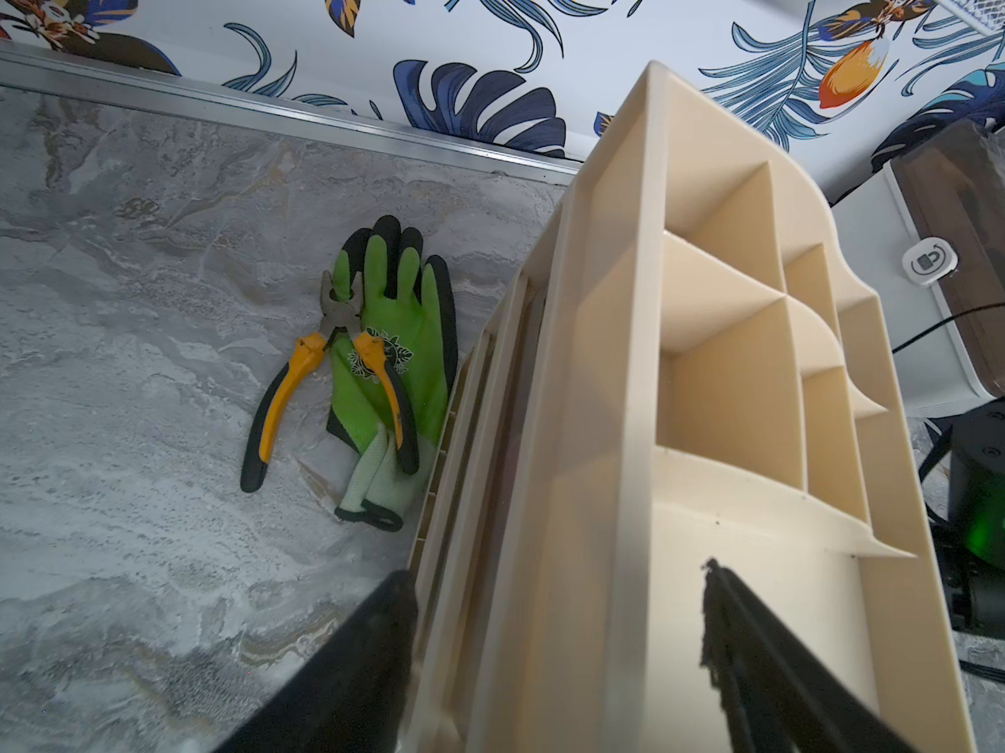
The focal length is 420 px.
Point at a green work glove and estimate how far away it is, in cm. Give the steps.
Position in the image: (406, 288)
Edge pixels: (387, 529), (398, 221)
Size in the image = sqrt((398 - 387)^2 + (529 - 221)^2) = 308 px
Real size: about 24.0 cm
Distance from the camera = focal length * real size / size in the image = 420 * 24.0 / 308 = 32.7 cm
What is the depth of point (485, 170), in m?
0.461
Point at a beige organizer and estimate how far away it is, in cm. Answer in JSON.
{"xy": [654, 383], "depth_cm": 9.4}
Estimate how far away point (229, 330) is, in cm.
30.6
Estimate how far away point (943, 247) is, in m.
0.516
